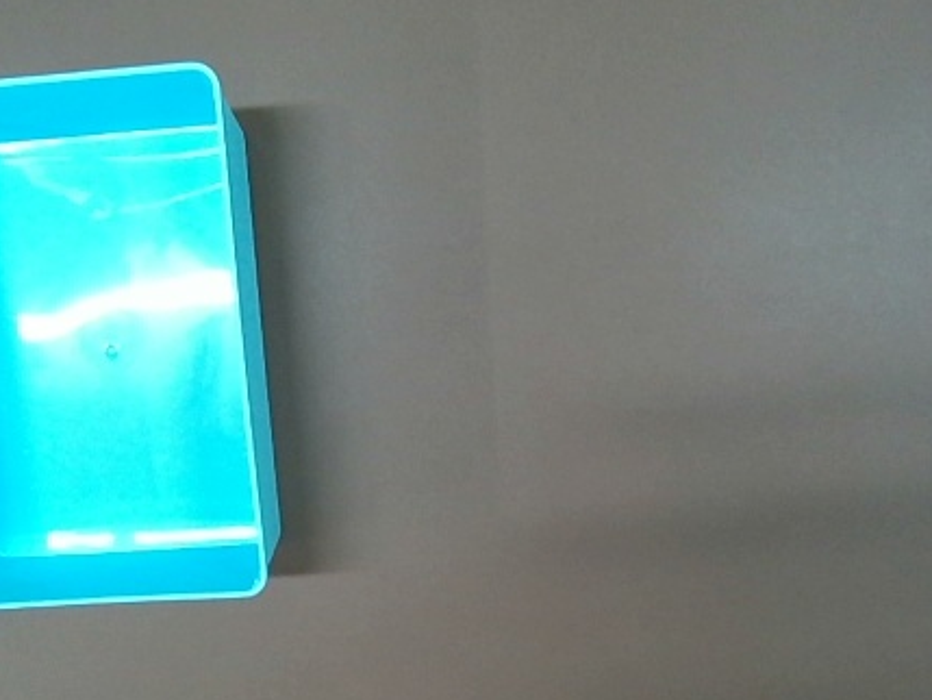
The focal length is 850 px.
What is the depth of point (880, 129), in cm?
57.4
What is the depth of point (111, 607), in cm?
64.5
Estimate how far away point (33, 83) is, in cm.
49.2
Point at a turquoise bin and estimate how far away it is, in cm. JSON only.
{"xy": [48, 229], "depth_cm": 59.7}
